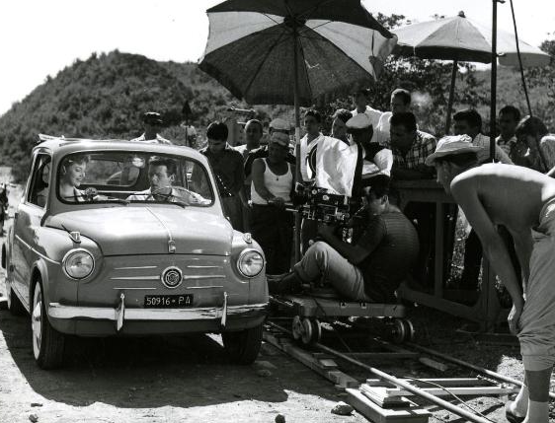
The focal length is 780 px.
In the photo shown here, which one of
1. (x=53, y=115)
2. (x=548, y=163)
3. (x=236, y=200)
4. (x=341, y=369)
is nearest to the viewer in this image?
(x=341, y=369)

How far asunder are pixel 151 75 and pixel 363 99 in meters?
66.4

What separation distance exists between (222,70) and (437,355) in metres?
4.47

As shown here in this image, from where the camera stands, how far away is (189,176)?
23.9 feet

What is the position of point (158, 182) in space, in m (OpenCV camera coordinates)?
(-1.10, -0.27, 7.24)

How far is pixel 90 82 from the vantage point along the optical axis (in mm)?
77078

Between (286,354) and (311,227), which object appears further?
(311,227)

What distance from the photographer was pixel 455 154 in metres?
5.05

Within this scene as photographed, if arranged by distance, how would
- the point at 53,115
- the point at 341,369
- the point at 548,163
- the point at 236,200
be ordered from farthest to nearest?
the point at 53,115 → the point at 236,200 → the point at 548,163 → the point at 341,369

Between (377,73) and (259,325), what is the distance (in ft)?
12.6

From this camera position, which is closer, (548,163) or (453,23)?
(548,163)

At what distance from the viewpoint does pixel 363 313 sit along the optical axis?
6.87 metres

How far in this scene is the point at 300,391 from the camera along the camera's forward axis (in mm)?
5730

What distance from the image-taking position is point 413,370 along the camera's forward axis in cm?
649

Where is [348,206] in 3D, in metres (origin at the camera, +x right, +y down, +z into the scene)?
(0.65, -0.05, 7.18)

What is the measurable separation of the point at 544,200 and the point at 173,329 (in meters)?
2.87

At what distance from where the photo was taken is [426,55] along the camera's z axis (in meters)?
10.7

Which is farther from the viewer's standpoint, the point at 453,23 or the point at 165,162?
the point at 453,23

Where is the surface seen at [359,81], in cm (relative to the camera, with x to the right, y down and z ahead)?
(96, -151, 904)

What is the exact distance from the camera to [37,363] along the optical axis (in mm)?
6176

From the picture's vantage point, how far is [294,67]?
8.60 meters

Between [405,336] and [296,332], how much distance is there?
3.23 ft

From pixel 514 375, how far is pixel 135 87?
66932mm
